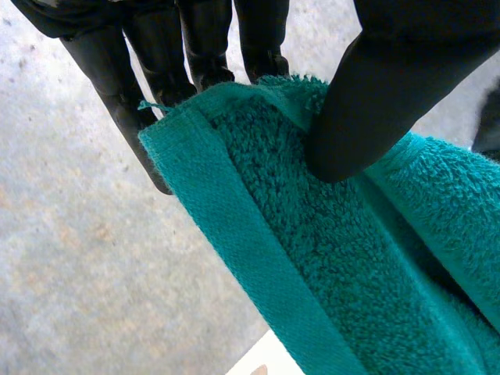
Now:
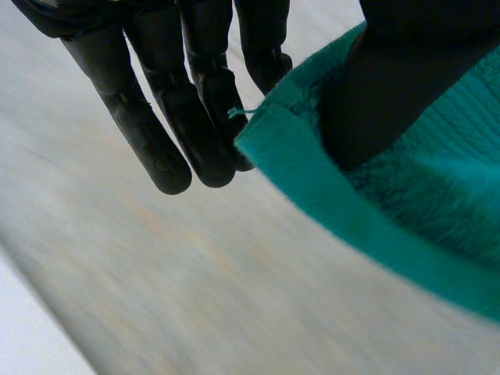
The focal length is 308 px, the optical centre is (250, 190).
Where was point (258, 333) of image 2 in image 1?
[86, 292]
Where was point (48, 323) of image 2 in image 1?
out of view
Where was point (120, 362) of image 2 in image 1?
out of view
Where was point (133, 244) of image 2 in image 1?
out of view
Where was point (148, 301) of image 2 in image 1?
out of view
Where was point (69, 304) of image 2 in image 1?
out of view
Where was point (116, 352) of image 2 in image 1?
out of view
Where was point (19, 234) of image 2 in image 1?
out of view
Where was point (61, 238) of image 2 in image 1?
out of view
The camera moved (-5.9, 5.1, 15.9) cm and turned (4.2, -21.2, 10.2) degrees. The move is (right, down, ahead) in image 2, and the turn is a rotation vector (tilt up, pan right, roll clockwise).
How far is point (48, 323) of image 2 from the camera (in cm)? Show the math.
Same point in image 1: out of view, so can't triangulate
Depth ≈ 49.7 cm
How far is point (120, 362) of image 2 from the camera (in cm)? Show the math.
Same point in image 1: out of view, so can't triangulate
Depth ≈ 48.5 cm
